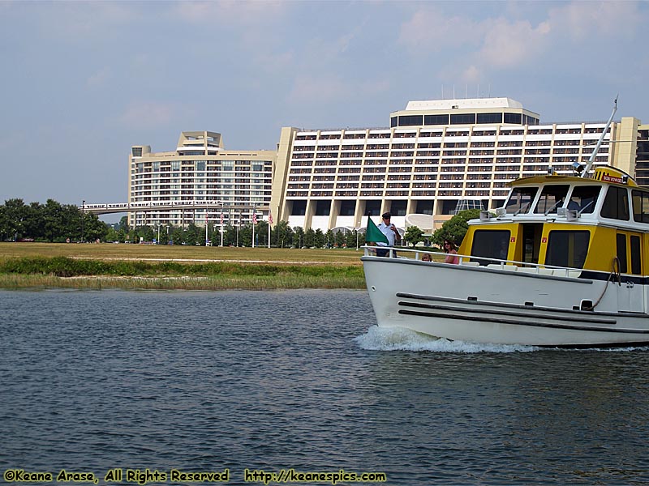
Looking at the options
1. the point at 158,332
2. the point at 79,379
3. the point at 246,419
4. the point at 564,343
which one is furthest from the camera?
the point at 158,332

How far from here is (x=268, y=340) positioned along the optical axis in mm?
27484

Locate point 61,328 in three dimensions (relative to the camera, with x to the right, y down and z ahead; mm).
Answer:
(-9018, 2932, 29812)

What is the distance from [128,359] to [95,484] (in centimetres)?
1092

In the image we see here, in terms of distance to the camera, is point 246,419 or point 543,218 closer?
point 246,419

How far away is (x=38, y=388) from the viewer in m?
19.2

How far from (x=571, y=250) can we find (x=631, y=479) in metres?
11.8

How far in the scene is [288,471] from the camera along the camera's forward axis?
13352 mm

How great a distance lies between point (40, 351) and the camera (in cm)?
2430

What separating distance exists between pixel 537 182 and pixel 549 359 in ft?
17.5

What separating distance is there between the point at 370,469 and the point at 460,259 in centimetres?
1064

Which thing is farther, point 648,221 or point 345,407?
point 648,221

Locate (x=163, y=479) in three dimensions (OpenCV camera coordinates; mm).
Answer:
(-2397, 3532, 12953)

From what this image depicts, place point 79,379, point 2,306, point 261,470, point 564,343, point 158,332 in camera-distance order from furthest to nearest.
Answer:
point 2,306
point 158,332
point 564,343
point 79,379
point 261,470

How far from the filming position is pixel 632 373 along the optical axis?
22.1 m

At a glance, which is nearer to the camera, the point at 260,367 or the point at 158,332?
the point at 260,367

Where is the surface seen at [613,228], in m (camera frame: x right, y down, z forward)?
(8.24, -0.40, 24.80)

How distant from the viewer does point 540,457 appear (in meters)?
14.5

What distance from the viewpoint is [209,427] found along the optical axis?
1594 centimetres

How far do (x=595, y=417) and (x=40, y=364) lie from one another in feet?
44.4

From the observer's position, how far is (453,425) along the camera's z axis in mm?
16297

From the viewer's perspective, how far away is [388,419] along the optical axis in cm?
1683

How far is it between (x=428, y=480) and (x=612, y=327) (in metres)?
13.5
